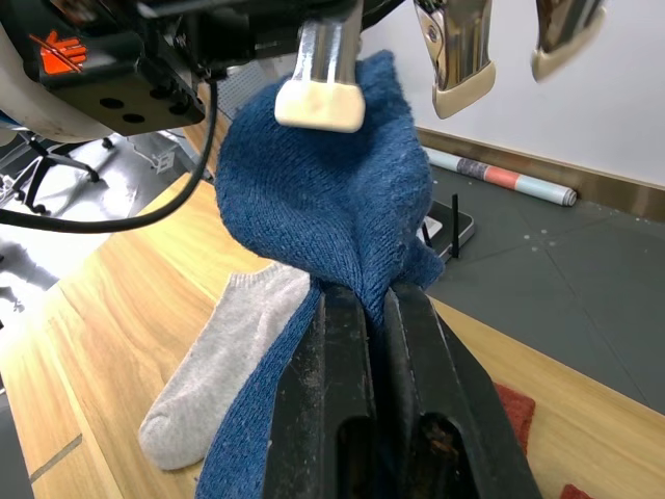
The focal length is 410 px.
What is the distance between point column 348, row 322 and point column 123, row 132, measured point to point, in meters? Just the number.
0.113
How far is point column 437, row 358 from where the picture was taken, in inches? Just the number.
2.6
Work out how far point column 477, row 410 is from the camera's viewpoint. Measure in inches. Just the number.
2.4
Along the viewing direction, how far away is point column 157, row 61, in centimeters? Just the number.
11.1
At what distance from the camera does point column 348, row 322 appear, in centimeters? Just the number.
7.6
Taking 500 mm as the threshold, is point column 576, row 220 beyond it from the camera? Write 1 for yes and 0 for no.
1
